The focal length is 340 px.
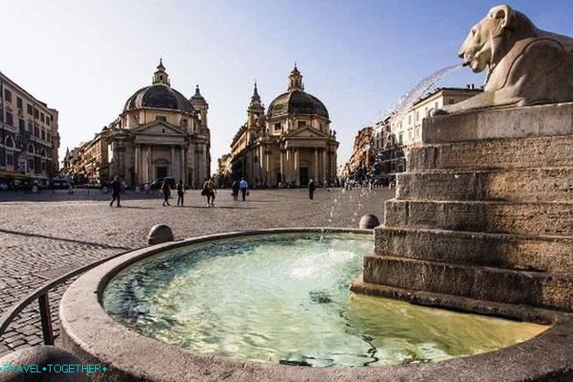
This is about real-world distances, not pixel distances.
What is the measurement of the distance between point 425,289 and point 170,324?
94.9 inches

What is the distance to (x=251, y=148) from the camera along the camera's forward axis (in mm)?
78812

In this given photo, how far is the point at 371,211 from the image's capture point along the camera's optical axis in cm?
1584

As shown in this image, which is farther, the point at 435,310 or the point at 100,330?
the point at 435,310

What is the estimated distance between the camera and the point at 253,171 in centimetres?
7719

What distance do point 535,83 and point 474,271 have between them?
219cm

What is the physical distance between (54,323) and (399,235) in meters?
3.78

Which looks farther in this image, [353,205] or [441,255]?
[353,205]

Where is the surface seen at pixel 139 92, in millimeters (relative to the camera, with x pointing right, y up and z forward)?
(-29616, 19715, 68250)

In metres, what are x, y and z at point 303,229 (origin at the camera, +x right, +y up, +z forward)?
(0.38, -0.89, 7.76)

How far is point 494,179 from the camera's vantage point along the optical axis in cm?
343

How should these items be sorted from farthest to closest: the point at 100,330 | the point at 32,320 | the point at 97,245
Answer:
the point at 97,245 > the point at 32,320 > the point at 100,330

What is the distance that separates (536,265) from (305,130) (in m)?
64.4

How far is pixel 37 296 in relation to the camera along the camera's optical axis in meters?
2.47

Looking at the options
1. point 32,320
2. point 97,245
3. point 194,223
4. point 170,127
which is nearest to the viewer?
point 32,320

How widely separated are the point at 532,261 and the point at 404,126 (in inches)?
2462

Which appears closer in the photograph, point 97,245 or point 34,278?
point 34,278

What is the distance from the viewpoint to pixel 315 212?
16.0 m

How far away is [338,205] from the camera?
800 inches

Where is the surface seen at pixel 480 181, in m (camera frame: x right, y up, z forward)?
(1.99, 0.09, 3.49)

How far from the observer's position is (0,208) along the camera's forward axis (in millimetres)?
18875

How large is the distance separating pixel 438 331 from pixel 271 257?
3.19 meters

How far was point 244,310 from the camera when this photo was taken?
127 inches
